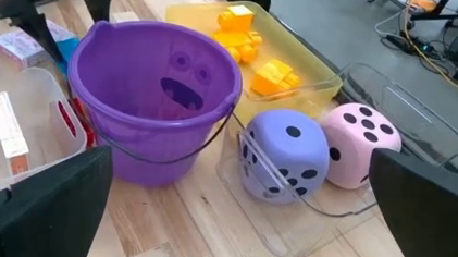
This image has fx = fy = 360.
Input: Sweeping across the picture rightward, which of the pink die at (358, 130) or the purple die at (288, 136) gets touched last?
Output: The pink die
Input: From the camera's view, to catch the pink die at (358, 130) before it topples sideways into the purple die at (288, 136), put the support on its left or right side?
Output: Left
